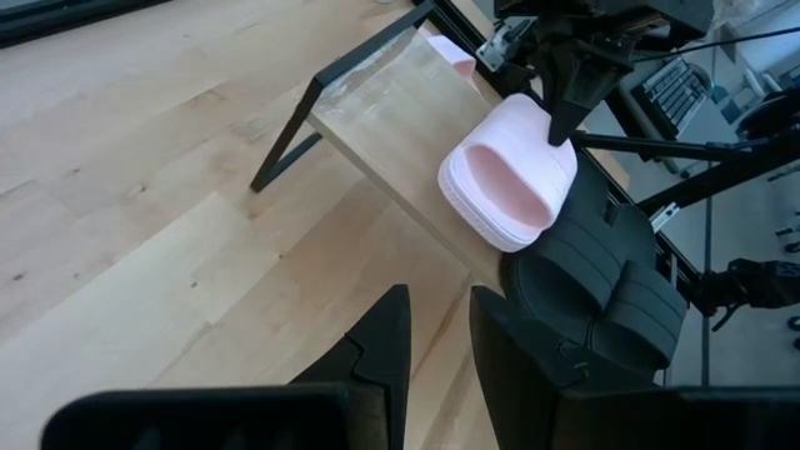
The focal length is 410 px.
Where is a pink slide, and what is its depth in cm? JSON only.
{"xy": [506, 174], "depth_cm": 30.6}
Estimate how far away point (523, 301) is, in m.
0.316
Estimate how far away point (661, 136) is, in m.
0.914
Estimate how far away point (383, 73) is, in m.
0.368
